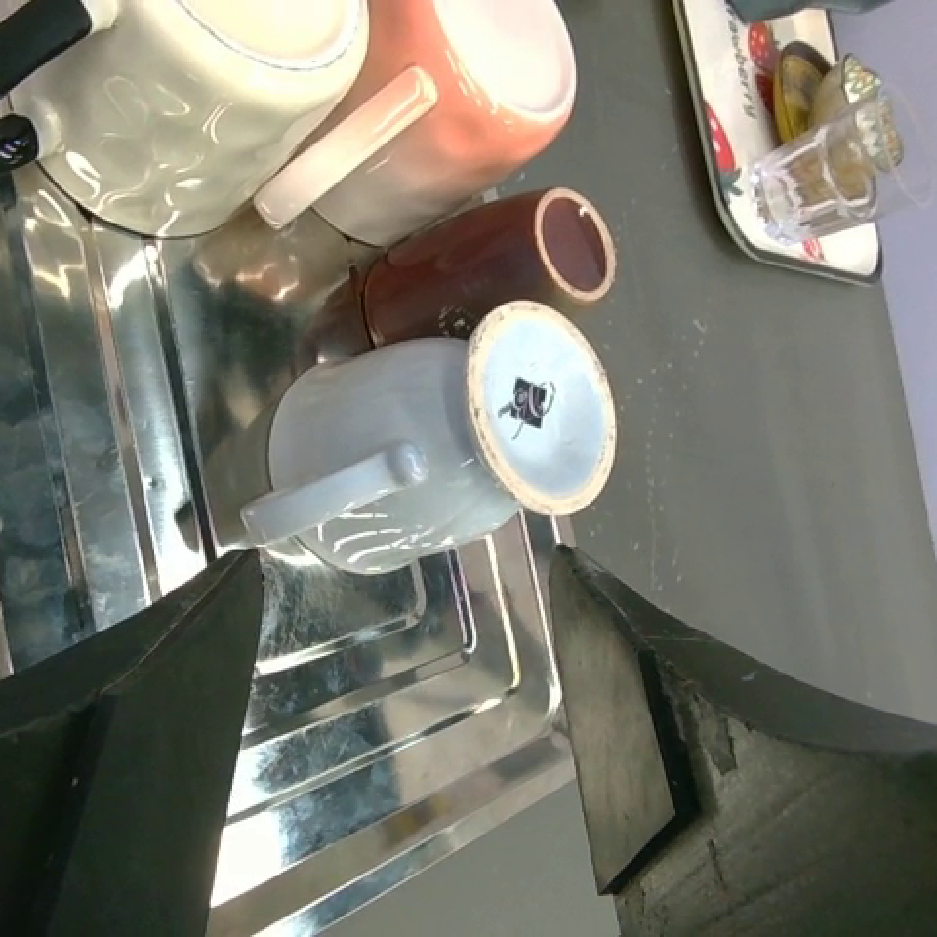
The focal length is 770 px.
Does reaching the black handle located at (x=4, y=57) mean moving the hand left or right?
left
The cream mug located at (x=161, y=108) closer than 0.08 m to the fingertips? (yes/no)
no
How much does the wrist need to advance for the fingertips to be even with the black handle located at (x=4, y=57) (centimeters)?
11.2
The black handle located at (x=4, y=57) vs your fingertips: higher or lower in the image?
higher
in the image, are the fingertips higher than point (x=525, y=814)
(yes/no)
yes
